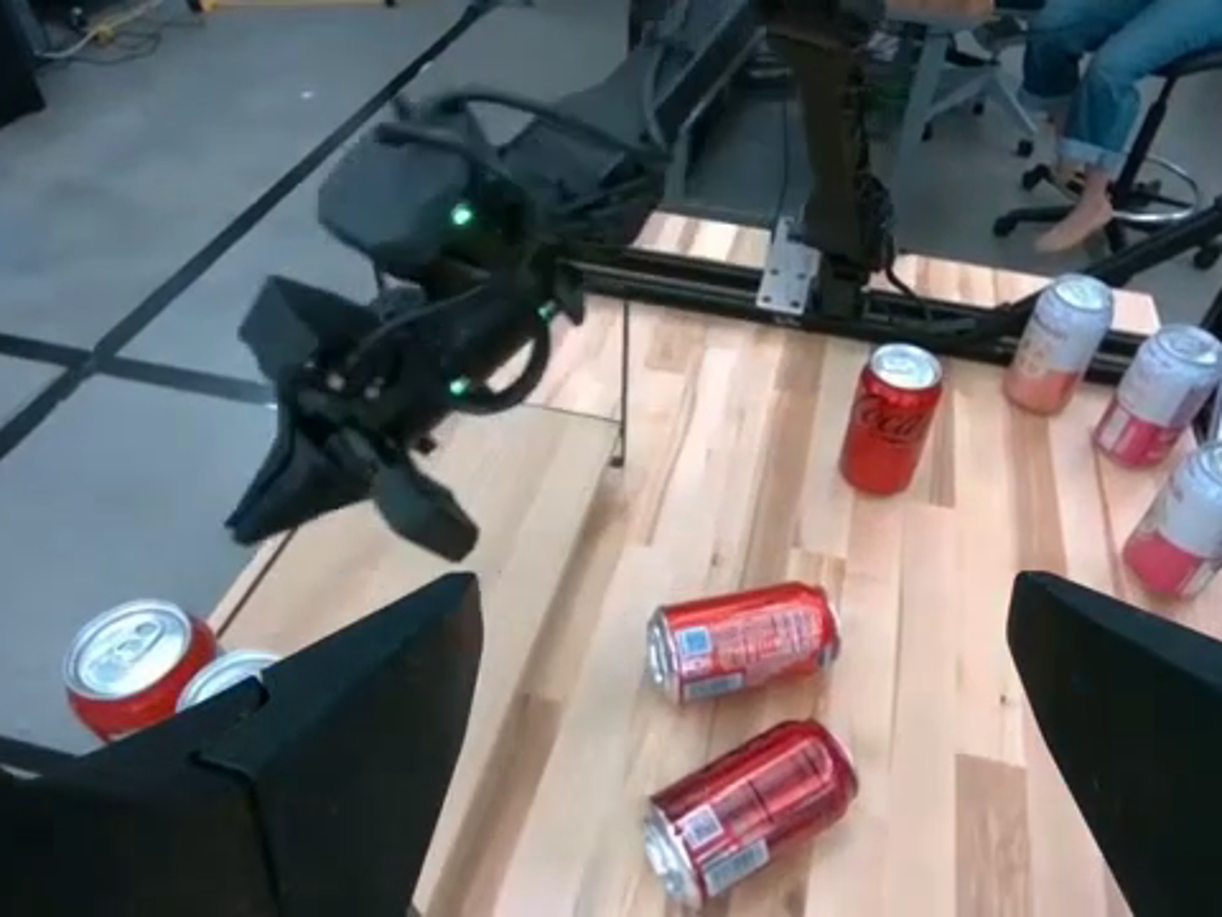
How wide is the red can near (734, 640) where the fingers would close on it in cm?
5.9 centimeters.

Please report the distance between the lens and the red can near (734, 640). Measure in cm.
52.9 centimeters.

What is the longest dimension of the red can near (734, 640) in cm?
12.7 centimeters.

